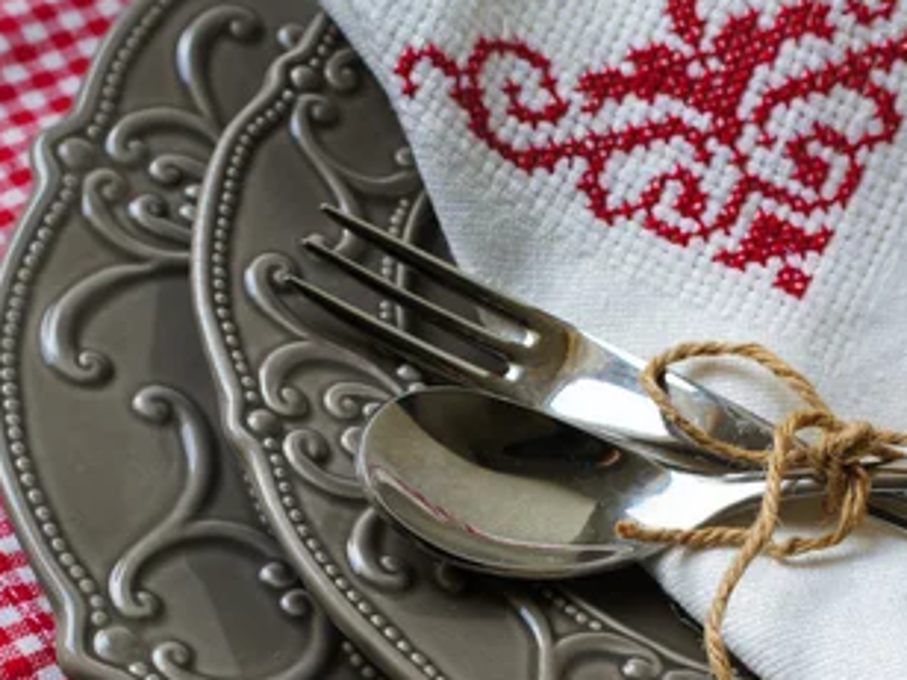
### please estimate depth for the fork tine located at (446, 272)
about 55.2 centimeters

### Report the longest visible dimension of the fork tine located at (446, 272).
about 5.3 centimeters

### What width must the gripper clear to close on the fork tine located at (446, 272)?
about 0.4 centimeters

